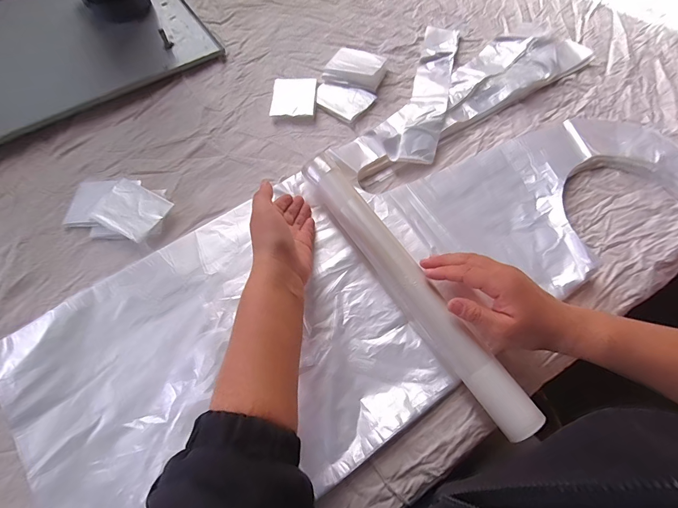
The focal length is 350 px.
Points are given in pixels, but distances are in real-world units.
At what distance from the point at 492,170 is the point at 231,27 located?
49.0 centimetres

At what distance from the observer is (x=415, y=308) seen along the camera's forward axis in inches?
14.32

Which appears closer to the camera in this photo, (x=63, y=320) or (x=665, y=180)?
(x=63, y=320)

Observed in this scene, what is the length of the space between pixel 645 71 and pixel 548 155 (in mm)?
255

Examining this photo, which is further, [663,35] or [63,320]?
[663,35]

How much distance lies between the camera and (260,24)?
1.965ft

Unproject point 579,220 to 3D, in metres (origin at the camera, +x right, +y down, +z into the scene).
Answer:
(0.300, -0.042, 0.439)

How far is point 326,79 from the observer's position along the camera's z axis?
53.2 centimetres

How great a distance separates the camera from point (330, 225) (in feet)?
1.409

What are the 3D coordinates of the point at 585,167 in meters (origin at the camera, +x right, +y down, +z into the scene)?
(0.328, -0.114, 0.467)

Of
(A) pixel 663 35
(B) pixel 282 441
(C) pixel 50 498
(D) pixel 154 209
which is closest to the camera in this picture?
(B) pixel 282 441

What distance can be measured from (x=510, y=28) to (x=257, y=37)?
0.419 meters

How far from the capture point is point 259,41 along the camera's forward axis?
1.907ft

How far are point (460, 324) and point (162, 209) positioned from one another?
1.217ft

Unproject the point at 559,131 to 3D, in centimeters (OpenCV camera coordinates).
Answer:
(30.0, -16.6, 47.8)

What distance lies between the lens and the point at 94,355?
1.199ft

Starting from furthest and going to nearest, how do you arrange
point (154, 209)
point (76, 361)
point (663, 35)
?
point (663, 35) > point (154, 209) > point (76, 361)

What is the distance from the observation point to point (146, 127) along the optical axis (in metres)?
0.506

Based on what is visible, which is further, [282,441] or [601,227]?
[601,227]

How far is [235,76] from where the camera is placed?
0.544 m

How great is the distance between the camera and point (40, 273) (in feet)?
1.358

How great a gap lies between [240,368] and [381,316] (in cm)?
17.7

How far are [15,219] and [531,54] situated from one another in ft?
2.449
